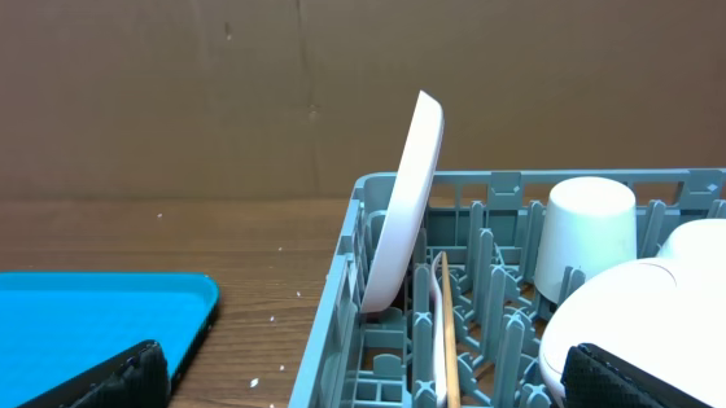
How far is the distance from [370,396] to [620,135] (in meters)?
0.49

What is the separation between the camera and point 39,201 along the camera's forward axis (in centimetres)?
70.6

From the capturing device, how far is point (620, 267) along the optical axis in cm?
25.4

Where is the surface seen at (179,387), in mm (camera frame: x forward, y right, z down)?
(325, -143, 144)

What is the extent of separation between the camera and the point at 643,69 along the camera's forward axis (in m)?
0.53

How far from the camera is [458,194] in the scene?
431mm

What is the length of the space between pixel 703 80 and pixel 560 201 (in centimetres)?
38.7

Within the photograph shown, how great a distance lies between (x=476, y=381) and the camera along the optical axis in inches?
11.23

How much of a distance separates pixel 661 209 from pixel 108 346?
530 millimetres

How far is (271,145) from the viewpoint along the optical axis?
62.5cm

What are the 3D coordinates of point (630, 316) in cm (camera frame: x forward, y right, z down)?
(21.5, 13.9, 5.9)

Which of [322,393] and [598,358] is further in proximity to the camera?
[322,393]

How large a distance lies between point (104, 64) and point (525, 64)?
0.58 meters

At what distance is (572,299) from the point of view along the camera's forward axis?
0.27 meters

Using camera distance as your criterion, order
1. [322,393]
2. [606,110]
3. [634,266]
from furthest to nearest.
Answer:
[606,110] → [634,266] → [322,393]

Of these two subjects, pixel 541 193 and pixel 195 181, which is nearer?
pixel 541 193

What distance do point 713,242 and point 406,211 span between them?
0.23 m

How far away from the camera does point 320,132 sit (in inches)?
23.98

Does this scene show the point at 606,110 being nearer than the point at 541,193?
No

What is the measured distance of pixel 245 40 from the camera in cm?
56.6

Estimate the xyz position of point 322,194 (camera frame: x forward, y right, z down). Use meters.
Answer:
(0.650, -0.063, -0.014)

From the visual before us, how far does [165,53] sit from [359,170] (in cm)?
31.6

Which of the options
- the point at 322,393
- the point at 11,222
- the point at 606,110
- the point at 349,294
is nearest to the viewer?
the point at 322,393
